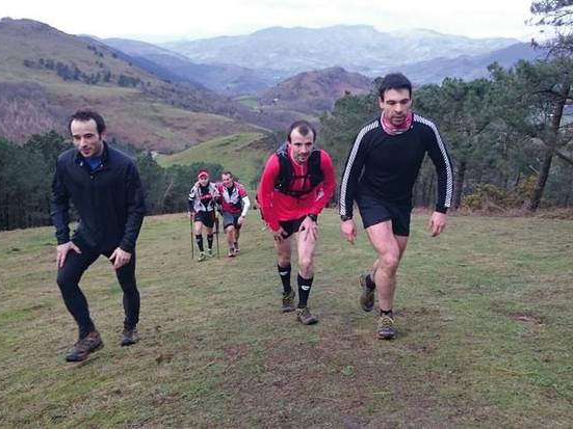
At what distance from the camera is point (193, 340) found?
20.2 ft

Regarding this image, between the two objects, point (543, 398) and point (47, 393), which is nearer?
point (543, 398)

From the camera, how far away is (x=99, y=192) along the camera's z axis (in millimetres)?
5450

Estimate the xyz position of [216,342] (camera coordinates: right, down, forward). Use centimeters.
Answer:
(-81, 149, 599)

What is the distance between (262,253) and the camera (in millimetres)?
14129

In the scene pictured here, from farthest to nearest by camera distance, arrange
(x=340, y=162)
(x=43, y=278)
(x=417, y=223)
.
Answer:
(x=340, y=162)
(x=417, y=223)
(x=43, y=278)

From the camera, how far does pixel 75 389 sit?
502 centimetres

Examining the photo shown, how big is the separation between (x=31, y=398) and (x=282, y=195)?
351 cm

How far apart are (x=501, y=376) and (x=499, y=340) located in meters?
0.96

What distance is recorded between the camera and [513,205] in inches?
1061

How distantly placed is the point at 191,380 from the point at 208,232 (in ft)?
32.8

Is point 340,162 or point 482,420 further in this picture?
point 340,162

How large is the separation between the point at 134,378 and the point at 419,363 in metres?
2.81

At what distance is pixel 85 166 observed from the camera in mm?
5431

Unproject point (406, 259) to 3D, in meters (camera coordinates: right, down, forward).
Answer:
(2.59, 0.97, 11.09)

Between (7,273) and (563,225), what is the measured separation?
16839 mm

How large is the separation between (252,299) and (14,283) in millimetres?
8448

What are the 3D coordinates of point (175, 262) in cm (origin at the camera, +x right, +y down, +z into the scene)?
(-318, 137, 1470)

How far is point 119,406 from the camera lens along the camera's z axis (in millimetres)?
4544

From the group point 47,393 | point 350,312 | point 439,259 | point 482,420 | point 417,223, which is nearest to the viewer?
point 482,420

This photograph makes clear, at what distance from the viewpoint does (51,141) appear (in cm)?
6136

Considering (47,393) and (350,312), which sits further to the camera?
(350,312)

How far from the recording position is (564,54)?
19653 mm
